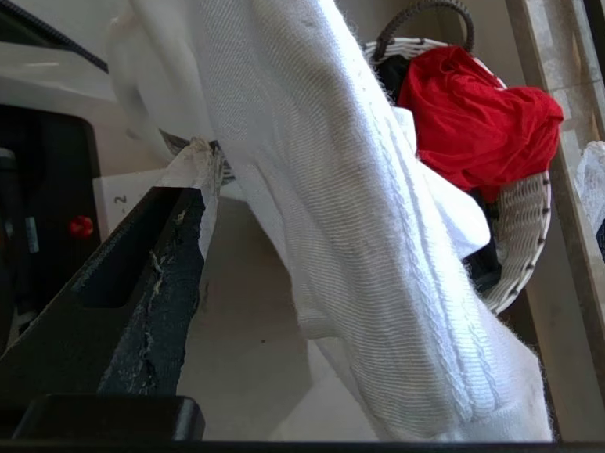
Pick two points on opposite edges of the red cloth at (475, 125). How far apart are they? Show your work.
Actual size ≈ 22.0 cm
Edge pixels: (402, 87), (548, 164)
Apparent size = √((548 − 402)² + (164 − 87)²) = 165 px
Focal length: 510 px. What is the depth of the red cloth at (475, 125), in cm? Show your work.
Distance = focal length × actual size / apparent size = 510 × 22.0 / 165 = 68.0 cm
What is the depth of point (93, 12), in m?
0.821
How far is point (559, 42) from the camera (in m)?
0.772
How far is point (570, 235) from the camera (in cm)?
79.4
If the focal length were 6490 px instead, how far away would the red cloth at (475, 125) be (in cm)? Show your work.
Distance = focal length × actual size / apparent size = 6490 × 22.0 / 165 = 865.3 cm
